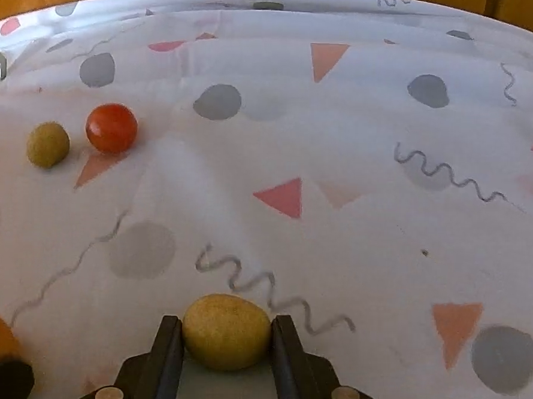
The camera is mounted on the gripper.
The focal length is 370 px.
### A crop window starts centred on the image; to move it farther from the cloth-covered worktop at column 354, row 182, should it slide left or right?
Left

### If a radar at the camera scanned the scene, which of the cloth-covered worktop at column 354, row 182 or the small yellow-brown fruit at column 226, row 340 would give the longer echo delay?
The cloth-covered worktop

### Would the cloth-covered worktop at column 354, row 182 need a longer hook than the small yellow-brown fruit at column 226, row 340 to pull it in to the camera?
Yes

